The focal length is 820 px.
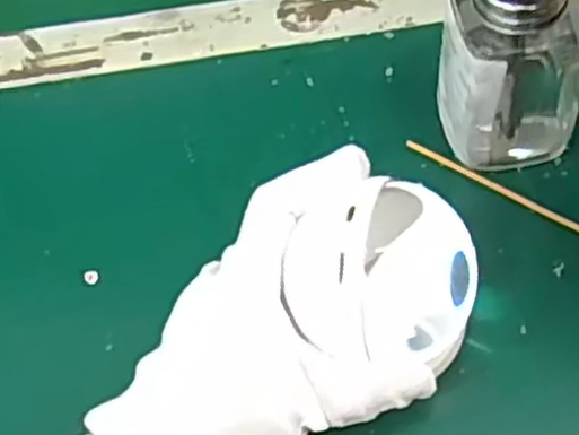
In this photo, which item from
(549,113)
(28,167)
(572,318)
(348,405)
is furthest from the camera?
(28,167)

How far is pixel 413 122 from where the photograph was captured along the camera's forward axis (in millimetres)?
423

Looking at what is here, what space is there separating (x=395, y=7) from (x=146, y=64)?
143 millimetres

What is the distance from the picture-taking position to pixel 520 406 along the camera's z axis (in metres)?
0.334

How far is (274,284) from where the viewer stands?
32.2cm

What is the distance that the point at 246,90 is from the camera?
45.3 centimetres

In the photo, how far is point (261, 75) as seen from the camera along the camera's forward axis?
45.8 cm

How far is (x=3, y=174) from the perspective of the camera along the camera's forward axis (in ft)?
1.466

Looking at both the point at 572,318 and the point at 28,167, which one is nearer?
the point at 572,318

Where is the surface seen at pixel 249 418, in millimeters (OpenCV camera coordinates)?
(-14, 73, 305)

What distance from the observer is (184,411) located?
1.001 feet

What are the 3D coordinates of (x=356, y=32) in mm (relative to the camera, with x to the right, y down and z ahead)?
(38, -104, 467)

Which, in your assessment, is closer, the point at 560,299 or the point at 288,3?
the point at 560,299

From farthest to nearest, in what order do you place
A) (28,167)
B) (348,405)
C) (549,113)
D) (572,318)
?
(28,167) → (549,113) → (572,318) → (348,405)

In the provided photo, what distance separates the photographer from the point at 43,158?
0.449m

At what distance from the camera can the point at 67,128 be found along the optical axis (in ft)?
1.501

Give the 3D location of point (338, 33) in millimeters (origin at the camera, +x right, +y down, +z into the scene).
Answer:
(28, -104, 469)

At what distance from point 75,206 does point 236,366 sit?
0.160 metres

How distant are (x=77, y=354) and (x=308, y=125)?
0.159 metres

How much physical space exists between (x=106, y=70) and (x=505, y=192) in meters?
0.231

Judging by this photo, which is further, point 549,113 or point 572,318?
point 549,113

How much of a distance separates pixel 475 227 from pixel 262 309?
0.392ft

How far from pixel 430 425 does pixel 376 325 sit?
0.189 feet
